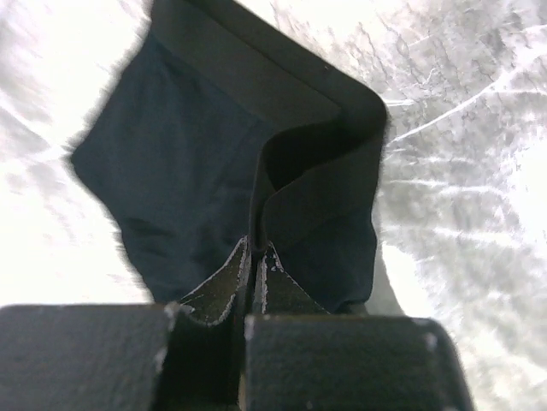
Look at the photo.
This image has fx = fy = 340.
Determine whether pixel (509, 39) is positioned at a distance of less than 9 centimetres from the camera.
No.

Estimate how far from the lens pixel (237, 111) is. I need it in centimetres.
24.4 centimetres.

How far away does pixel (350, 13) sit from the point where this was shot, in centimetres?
20.9 centimetres.

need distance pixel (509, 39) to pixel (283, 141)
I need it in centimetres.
13.5 centimetres.

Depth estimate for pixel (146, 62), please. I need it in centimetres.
27.3 centimetres.

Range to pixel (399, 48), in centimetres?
20.1 centimetres.

